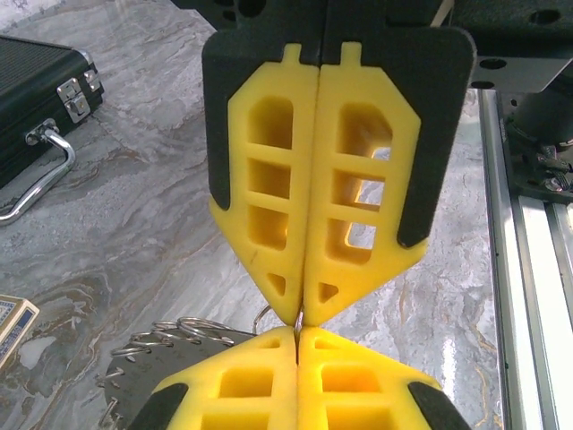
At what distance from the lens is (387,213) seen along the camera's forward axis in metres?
0.070

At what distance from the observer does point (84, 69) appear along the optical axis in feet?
1.209

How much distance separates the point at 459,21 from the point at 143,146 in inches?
13.57

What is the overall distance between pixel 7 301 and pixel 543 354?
358 mm

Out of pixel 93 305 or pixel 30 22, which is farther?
pixel 30 22

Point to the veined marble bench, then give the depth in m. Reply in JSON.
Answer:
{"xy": [135, 233], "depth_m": 0.291}

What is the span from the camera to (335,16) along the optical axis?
62 millimetres

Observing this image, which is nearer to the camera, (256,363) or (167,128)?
(256,363)

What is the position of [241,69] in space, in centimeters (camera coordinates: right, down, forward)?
(-1.0, -3.0, 7.1)

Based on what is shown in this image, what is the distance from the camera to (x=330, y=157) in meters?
0.071

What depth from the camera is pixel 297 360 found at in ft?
0.238

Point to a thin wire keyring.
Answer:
[261, 315]

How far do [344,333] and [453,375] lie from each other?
0.238 feet

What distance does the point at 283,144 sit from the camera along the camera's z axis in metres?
0.084

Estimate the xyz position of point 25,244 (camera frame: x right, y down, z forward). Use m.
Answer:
(-0.215, 0.023, 0.281)

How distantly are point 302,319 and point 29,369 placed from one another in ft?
0.733

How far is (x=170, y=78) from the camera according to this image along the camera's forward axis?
459 mm

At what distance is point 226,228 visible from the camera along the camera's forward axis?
0.085m

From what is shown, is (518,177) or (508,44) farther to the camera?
(518,177)
